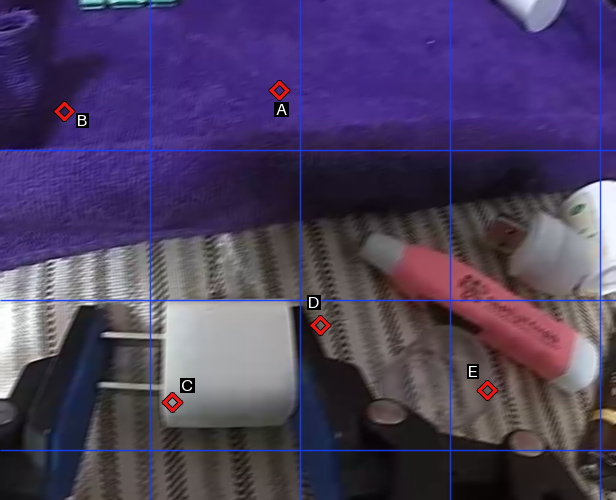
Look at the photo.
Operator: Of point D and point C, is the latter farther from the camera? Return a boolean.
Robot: False
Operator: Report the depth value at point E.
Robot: 13.4 cm.
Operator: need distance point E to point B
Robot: 16.1 cm.
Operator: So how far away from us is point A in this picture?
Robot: 16.9 cm.
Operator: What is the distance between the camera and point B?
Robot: 14.3 cm.
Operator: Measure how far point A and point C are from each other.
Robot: 11.7 cm.
